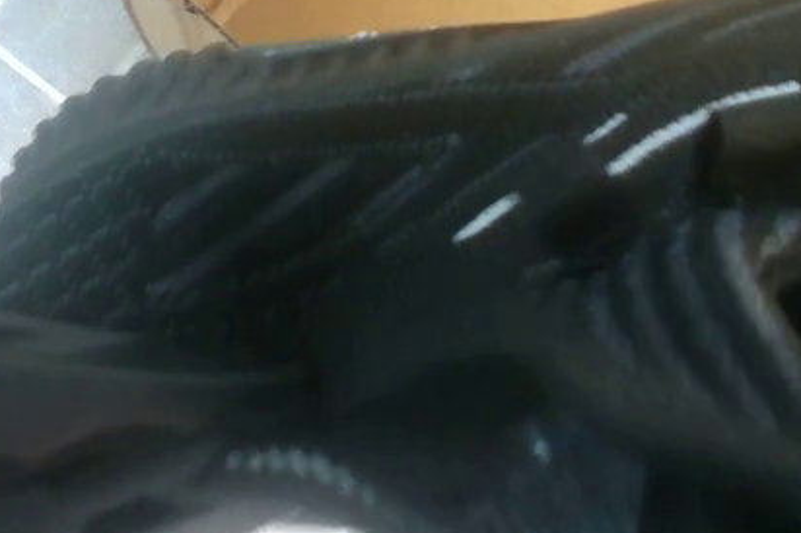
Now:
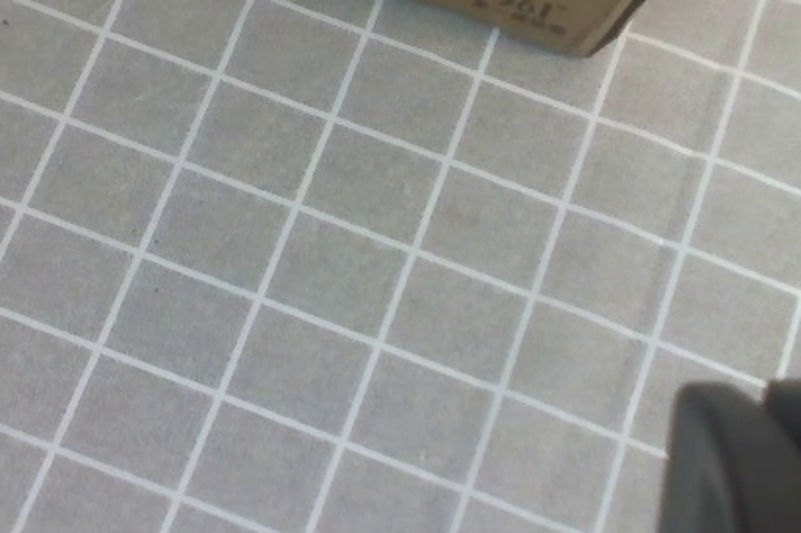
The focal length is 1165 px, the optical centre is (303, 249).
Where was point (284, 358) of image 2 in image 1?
out of view
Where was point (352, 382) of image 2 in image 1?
out of view
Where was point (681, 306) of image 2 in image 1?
out of view
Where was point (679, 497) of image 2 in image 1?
on the gripper
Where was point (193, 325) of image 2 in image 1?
out of view
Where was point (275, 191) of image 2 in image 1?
out of view
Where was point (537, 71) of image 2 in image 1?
out of view
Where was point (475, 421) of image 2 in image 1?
out of view
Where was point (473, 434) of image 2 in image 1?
out of view
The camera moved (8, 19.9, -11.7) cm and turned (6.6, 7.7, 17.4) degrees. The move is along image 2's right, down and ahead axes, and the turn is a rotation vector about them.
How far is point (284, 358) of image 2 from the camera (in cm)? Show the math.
Same point in image 1: out of view, so can't triangulate
Estimated depth ≈ 43.3 cm
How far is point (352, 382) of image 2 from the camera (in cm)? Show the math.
Same point in image 1: out of view, so can't triangulate
Estimated depth ≈ 43.2 cm
